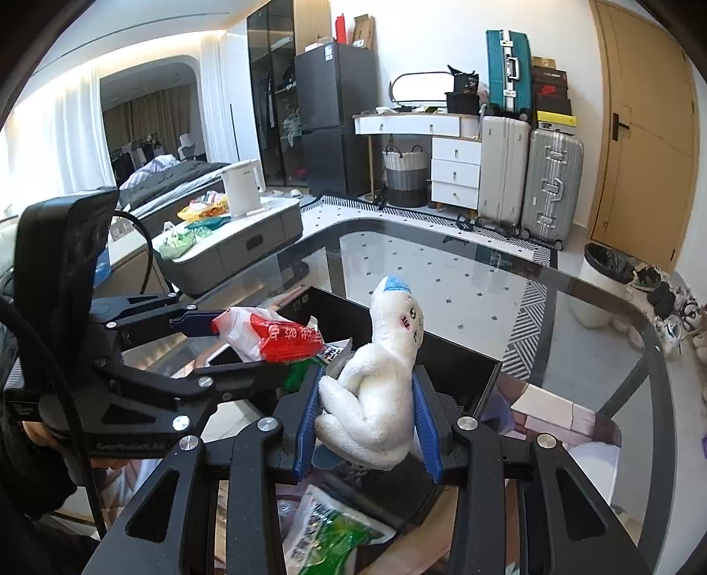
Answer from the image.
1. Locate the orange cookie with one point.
Can't see any orange cookie.
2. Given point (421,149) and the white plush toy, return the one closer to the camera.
white plush toy
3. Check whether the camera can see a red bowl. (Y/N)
N.
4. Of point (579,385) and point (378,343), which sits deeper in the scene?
point (579,385)
